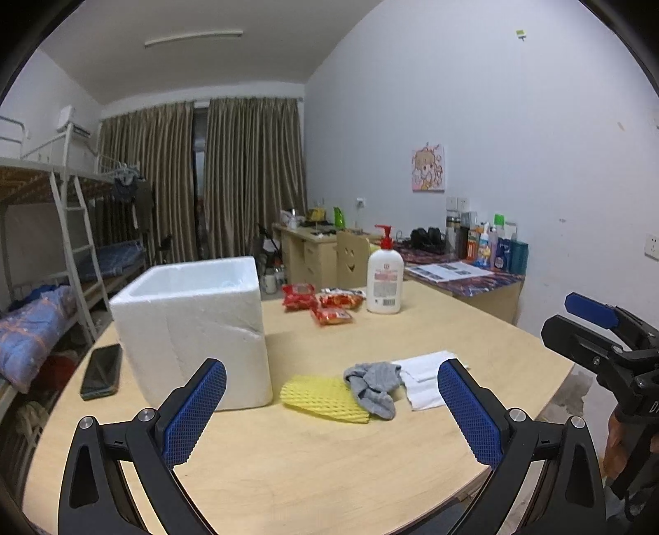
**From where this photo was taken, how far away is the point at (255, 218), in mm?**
3454 millimetres

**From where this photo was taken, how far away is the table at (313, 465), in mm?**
209 millimetres

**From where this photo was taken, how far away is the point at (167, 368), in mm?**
232 millimetres

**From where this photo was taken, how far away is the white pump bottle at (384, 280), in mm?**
541 millimetres

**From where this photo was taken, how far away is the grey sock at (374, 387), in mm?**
284 millimetres

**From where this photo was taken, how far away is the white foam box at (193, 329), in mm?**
232 millimetres

